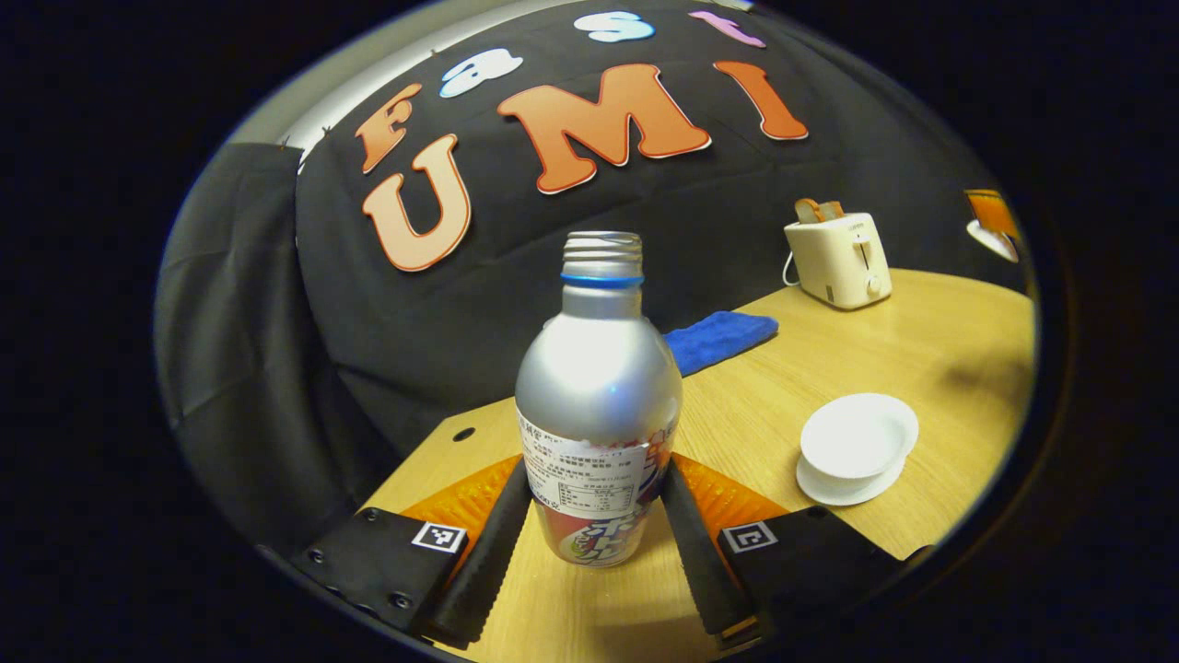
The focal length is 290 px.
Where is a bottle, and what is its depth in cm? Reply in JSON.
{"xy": [600, 383], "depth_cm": 8.2}
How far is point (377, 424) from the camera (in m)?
0.588
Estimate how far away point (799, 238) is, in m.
0.394
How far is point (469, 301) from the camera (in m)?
0.532
